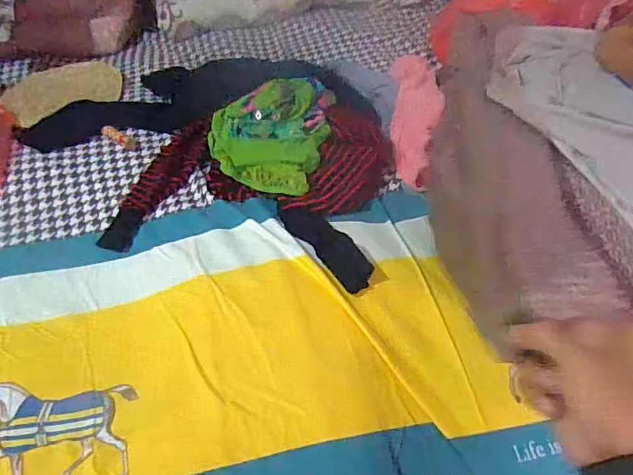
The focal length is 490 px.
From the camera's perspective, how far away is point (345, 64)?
1031 millimetres

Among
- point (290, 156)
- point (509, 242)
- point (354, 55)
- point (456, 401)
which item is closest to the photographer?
point (509, 242)

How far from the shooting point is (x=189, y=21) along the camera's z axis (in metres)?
1.089

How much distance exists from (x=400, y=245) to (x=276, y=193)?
0.618ft

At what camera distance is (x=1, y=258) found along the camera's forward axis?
2.208 feet

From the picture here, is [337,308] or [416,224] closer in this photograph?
[337,308]

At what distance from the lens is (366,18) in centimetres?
115.6

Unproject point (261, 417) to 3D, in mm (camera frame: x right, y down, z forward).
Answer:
(-57, 186, 511)

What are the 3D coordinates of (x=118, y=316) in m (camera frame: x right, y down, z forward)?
(-0.243, 0.097, 0.608)

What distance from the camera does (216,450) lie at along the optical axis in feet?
1.609

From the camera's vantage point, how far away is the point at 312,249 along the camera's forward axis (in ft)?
2.131

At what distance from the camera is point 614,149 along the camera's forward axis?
67.0 centimetres

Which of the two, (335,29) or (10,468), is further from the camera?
(335,29)

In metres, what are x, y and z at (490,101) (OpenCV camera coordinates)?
(0.253, -0.198, 0.720)

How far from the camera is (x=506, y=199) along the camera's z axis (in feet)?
1.789

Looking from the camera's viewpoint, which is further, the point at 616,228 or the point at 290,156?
the point at 290,156

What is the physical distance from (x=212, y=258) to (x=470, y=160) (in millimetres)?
349

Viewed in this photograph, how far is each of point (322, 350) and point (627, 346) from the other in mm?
304

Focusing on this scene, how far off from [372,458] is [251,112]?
510mm

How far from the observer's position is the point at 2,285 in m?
0.643

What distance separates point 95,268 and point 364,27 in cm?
80.8

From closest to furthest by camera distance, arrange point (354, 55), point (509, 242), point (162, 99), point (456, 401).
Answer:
point (509, 242)
point (456, 401)
point (162, 99)
point (354, 55)

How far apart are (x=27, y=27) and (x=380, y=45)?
688 mm
